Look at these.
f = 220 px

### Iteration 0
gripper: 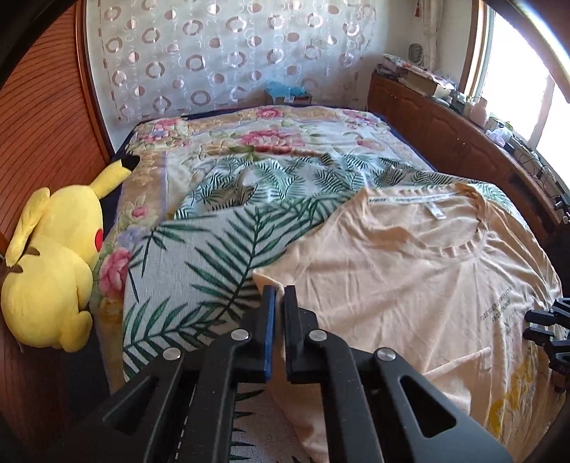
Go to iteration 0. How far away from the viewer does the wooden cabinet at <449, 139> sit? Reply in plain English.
Roughly 41.7 in from the viewpoint.
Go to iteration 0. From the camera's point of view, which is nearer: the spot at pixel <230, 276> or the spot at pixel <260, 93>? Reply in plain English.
Going with the spot at pixel <230, 276>.

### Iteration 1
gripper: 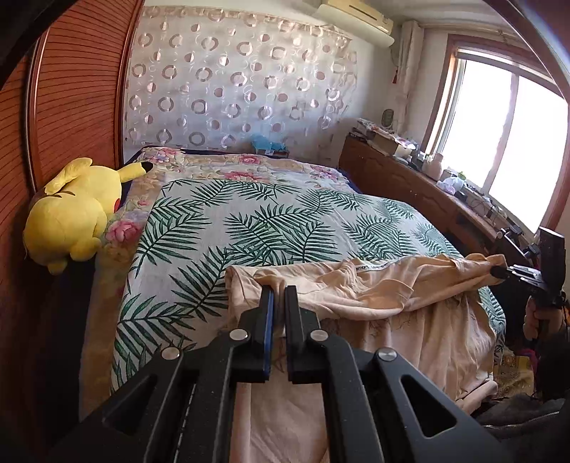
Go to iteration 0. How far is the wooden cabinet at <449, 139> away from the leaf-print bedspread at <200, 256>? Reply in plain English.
Best guess: 66.0 in.
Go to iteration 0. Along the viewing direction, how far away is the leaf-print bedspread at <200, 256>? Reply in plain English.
Estimated at 6.6 in.
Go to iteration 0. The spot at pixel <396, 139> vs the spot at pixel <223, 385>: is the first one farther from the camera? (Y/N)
Y
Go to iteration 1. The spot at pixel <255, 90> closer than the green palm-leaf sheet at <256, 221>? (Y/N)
N
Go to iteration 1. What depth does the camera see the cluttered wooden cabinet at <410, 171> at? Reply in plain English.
Close to 58.3 in.
